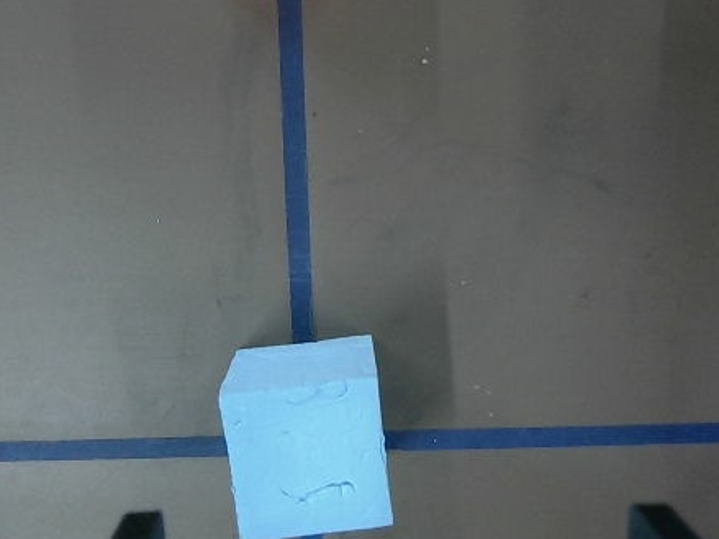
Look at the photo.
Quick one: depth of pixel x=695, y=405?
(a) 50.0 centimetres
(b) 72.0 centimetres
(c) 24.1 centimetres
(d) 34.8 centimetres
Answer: d
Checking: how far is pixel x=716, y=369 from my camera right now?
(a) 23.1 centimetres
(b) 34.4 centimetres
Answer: b
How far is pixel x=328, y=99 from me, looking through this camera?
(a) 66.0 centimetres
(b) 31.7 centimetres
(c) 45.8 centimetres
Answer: b
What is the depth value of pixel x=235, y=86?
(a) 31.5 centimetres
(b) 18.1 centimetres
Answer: a
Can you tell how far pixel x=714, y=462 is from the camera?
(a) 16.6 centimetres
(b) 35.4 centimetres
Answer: b
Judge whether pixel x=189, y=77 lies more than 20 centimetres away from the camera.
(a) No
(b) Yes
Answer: b
